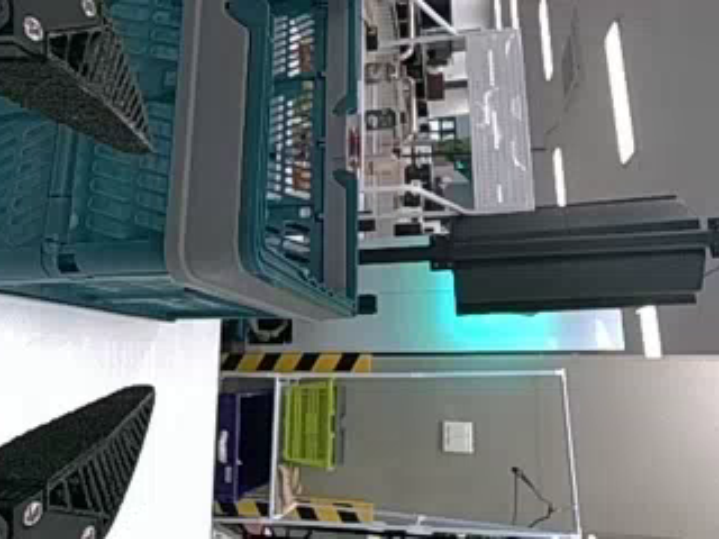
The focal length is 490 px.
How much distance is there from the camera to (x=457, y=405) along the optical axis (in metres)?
2.141

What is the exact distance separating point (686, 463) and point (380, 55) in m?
2.042

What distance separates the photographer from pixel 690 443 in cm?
194.4

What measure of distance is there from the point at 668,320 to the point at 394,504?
2.369m

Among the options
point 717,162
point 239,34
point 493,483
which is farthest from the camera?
point 717,162

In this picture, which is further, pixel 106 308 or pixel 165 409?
pixel 165 409

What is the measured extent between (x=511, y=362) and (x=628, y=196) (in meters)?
2.616

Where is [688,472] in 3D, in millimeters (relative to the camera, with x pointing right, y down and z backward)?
(1278, 791, -1925)

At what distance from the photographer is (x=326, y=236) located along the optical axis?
58.3cm

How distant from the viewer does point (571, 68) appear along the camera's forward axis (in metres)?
5.433

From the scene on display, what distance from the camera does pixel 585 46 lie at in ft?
17.240

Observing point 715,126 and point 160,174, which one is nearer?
point 160,174

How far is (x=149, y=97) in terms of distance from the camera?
32.5 cm

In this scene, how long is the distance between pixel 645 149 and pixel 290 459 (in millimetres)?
3555

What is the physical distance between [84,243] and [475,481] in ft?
6.833

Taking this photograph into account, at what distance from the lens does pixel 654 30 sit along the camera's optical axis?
12.668ft

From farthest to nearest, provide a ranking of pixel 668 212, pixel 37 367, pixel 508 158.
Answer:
pixel 508 158 → pixel 668 212 → pixel 37 367

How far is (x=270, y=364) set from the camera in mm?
2317

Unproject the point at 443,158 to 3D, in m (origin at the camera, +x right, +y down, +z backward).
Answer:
(1.389, -1.849, -8.142)

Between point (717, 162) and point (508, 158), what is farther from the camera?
point (717, 162)

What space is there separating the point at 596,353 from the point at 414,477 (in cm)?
94.5

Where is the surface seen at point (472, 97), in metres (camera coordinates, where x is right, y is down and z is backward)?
(0.407, -0.620, -1.766)

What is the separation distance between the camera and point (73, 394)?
0.454 metres
